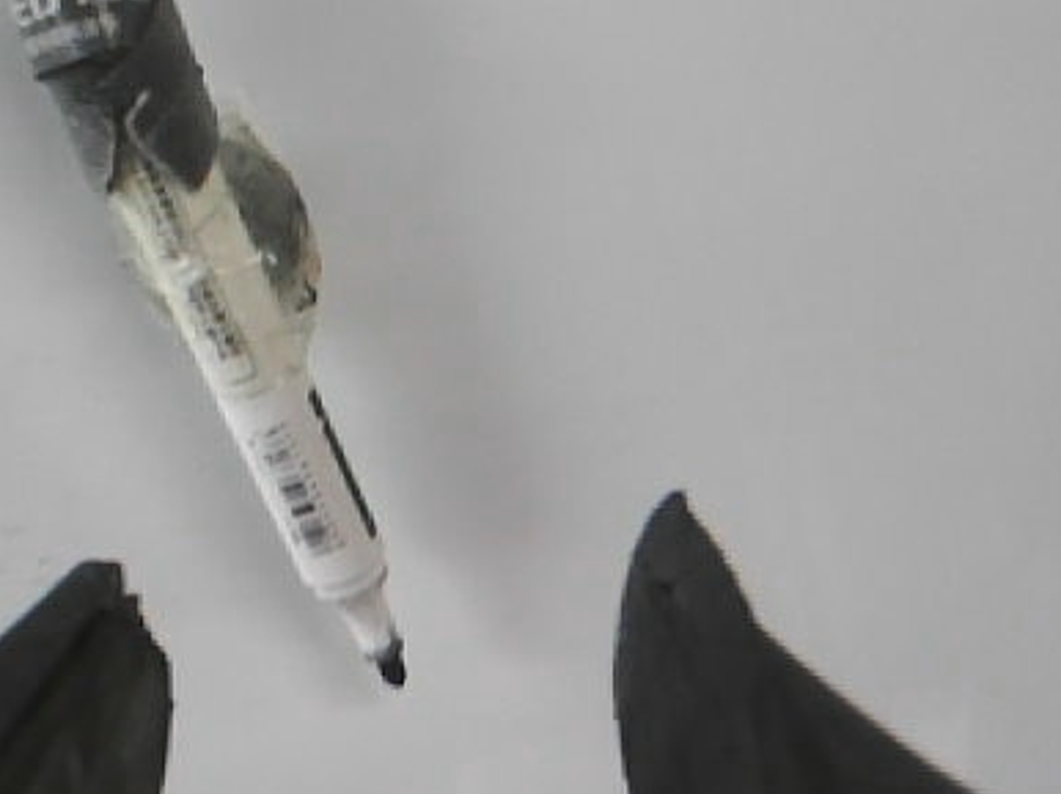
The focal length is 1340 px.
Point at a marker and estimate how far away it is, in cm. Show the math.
Pixel: (204, 204)
Edges: (162, 309), (308, 234)
Size in the image = √((308 − 162)² + (309 − 234)²) = 164 px
Physical size ≈ 2.5 cm
Depth = focal length × physical size ÷ size in the image = 1340 × 2.5 ÷ 164 = 20.4 cm
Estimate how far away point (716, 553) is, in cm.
11.3
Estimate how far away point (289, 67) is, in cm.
21.2
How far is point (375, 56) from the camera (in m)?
0.212
